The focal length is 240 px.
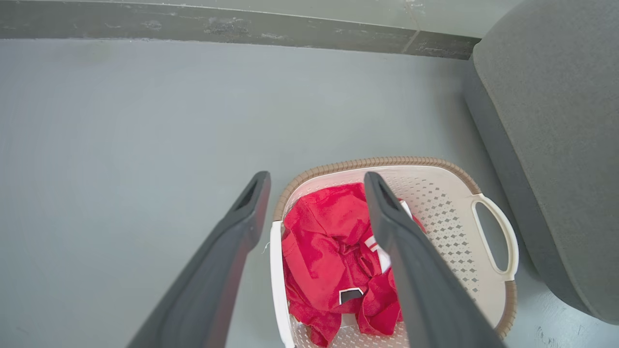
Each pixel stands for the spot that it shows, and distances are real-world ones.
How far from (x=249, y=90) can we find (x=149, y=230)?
0.283m

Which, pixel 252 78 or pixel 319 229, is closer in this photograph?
pixel 319 229

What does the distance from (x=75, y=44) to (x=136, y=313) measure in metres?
0.460

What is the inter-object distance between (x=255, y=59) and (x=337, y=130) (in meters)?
0.216

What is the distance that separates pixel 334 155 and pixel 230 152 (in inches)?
7.06

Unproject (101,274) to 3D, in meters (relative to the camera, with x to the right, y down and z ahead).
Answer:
(-0.269, 0.140, 0.294)

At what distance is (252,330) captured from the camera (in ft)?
1.024

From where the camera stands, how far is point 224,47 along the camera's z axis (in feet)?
1.517

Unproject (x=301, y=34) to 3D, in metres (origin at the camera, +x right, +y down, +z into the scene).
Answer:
(-0.016, -0.269, 0.479)

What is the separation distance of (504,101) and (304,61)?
0.384m

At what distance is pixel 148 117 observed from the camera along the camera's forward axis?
0.380 m

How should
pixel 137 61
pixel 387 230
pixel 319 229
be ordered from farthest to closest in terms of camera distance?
1. pixel 137 61
2. pixel 319 229
3. pixel 387 230

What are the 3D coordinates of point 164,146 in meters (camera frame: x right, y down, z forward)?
(-0.228, -0.031, 0.370)

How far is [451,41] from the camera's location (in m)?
0.563

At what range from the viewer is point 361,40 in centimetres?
51.6

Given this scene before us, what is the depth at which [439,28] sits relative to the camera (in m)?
0.536

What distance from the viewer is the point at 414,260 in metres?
0.067

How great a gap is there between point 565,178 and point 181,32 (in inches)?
26.78

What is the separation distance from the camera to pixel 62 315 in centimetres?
26.7

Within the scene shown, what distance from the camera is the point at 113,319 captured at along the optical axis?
0.920 feet

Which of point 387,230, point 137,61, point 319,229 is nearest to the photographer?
point 387,230

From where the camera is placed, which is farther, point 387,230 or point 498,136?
point 498,136
